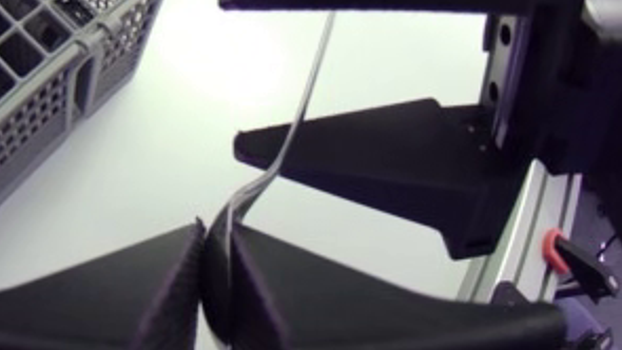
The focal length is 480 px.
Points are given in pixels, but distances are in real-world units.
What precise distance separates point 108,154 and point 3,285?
3.98 inches

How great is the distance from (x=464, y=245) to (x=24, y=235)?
0.223 m

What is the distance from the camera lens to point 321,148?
0.147 m

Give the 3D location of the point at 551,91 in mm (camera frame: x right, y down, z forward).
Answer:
(67, -20, 118)

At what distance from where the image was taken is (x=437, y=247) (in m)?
0.368

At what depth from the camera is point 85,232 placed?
0.817ft

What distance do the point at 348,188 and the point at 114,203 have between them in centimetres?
17.1

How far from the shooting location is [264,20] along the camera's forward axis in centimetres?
34.3

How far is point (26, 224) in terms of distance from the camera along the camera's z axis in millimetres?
233

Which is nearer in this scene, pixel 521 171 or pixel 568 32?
pixel 568 32

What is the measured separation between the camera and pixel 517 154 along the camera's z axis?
0.472 ft

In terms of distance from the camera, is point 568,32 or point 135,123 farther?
point 135,123

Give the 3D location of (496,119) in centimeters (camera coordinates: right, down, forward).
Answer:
(6.2, -1.6, 14.9)

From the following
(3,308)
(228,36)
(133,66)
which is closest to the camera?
(3,308)

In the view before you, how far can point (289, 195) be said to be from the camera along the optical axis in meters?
0.318

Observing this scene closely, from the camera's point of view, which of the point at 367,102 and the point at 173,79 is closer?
the point at 173,79

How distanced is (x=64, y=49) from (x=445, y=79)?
34.8cm

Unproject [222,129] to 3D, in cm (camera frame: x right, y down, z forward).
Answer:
(-5.7, -2.9, 30.6)

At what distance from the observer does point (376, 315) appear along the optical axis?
5.4 centimetres

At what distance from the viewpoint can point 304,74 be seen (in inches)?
13.68

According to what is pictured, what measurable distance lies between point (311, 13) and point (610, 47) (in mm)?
290

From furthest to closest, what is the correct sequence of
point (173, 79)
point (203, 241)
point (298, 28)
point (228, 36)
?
point (298, 28), point (228, 36), point (173, 79), point (203, 241)

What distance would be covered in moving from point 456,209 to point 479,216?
0.012 m
